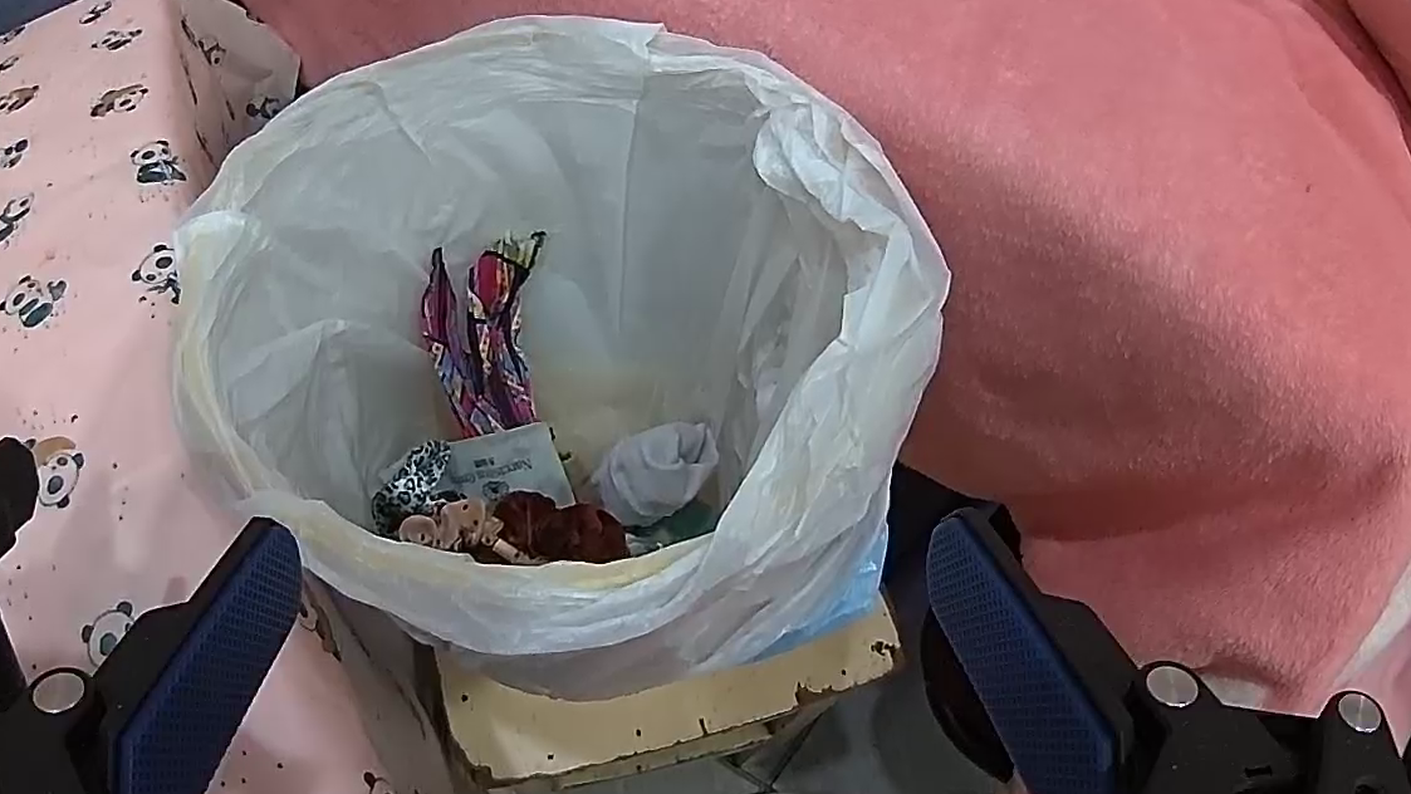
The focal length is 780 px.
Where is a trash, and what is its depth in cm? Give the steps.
Pixel: (657, 471)
Edges: (639, 434), (677, 510)
Apparent size = √((677 − 639)² + (510 − 434)²) = 85 px
True size ≈ 4.3 cm
Depth = focal length × true size / apparent size = 780 × 4.3 / 85 = 39.5 cm
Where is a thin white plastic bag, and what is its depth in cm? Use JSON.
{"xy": [740, 266], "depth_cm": 34.2}
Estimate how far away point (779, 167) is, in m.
0.28
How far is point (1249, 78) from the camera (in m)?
0.29
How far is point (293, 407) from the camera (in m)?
0.27
